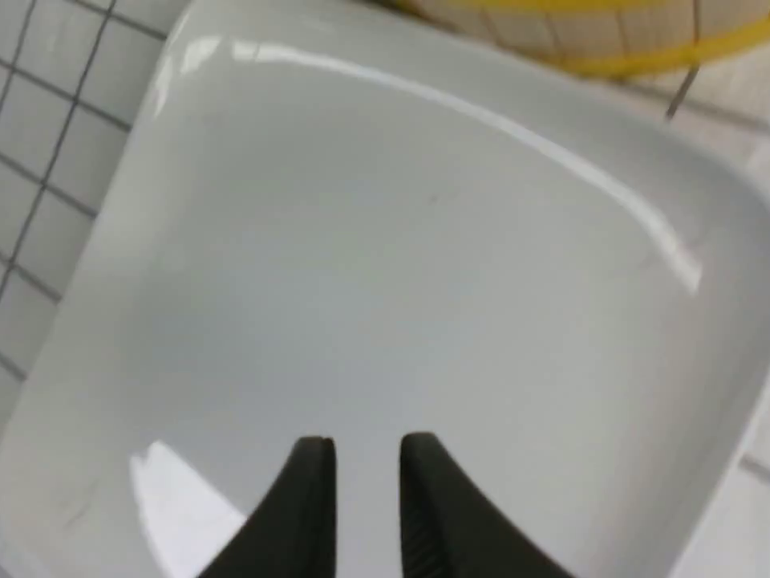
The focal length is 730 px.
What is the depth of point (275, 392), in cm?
27.1
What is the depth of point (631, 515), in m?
0.212
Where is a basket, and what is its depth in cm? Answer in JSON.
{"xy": [595, 37], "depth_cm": 19.9}
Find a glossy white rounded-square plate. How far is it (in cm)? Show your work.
Position in the image: (413, 247)
Edge pixels: (91, 236), (713, 493)
Span in the image = √((713 − 91)² + (493 − 236)²) = 673 px
True span ≈ 24.2 cm
Depth = focal length × true span / span in the image = 730 × 24.2 / 673 = 26.2 cm
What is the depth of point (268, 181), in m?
0.278
